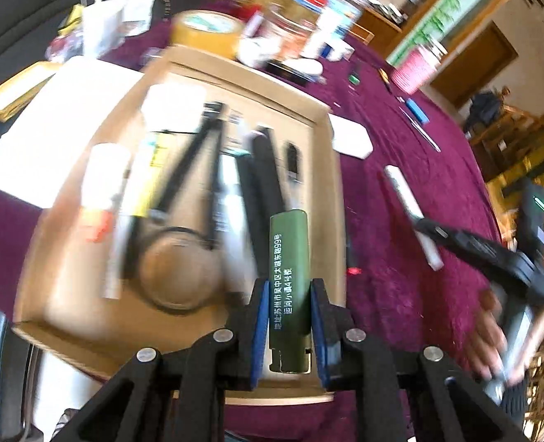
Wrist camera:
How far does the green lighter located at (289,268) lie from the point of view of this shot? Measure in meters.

0.117

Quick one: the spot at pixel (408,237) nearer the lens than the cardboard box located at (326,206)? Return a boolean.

false

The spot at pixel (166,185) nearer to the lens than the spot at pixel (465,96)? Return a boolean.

true

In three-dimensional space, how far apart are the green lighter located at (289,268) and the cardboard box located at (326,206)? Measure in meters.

0.122

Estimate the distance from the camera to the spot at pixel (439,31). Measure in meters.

0.878

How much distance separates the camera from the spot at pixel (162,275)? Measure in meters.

0.157

